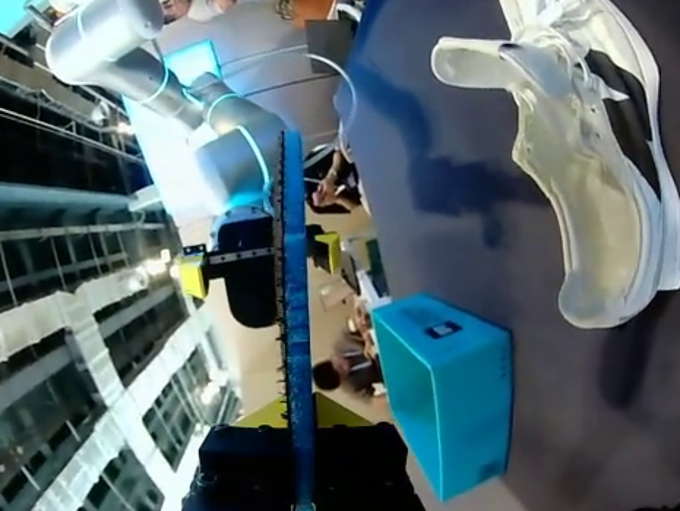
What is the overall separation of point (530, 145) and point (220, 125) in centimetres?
49.7

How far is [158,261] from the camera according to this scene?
5566 mm

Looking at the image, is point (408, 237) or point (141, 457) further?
point (141, 457)

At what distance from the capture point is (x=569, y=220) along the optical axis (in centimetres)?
17.2

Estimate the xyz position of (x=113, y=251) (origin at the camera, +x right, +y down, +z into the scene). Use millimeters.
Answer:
(-4105, -148, 4555)

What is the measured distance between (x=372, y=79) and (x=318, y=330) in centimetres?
219.4

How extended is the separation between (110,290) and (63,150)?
2682 mm

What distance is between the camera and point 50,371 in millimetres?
2384

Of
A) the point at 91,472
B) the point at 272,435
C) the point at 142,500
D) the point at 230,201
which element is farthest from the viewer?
the point at 142,500

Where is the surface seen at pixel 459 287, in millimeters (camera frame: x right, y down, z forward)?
(223, 56, 541)

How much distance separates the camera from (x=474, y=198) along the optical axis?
422 mm

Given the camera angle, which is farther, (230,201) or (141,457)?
(141,457)

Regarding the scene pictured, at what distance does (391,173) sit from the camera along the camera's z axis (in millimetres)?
729

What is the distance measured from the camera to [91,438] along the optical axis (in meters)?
2.33

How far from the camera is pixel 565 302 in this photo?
16.1cm

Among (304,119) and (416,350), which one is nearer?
(416,350)

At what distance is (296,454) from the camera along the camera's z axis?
71mm

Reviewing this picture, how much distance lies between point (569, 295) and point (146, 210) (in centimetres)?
675.5

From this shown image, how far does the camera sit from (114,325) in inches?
153.74

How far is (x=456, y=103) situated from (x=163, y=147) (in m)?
1.88

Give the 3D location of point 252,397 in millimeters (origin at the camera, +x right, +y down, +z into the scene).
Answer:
(-742, 1226, 2400)

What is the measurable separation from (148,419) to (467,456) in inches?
212.98

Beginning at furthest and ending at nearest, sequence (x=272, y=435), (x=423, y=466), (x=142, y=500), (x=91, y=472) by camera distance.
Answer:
1. (x=142, y=500)
2. (x=91, y=472)
3. (x=423, y=466)
4. (x=272, y=435)
